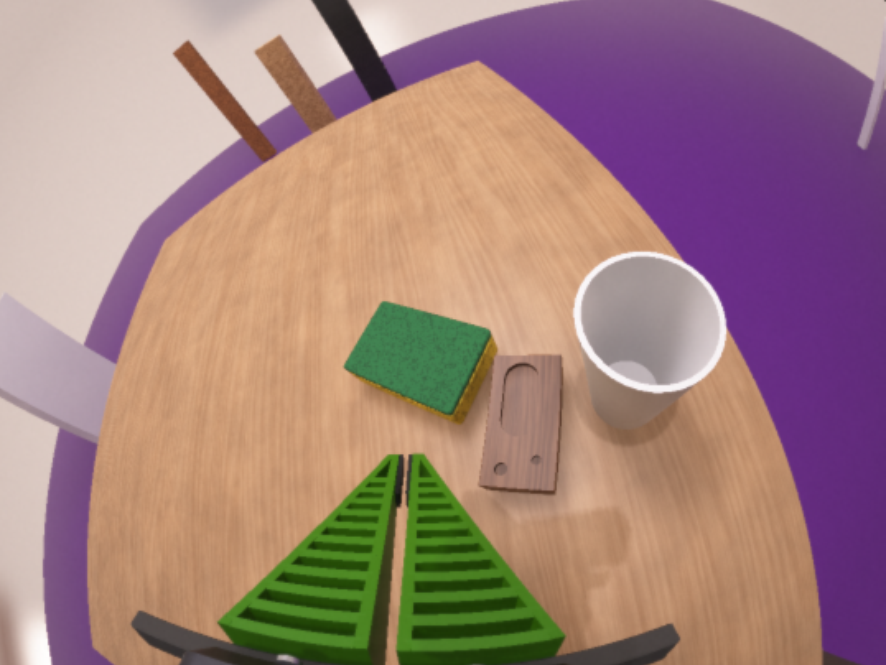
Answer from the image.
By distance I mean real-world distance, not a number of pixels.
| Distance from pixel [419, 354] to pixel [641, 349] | 6.4 in |
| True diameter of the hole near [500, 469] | 0.3 in |
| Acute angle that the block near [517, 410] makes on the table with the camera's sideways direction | 81 deg |
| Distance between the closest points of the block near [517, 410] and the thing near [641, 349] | 0.7 in |
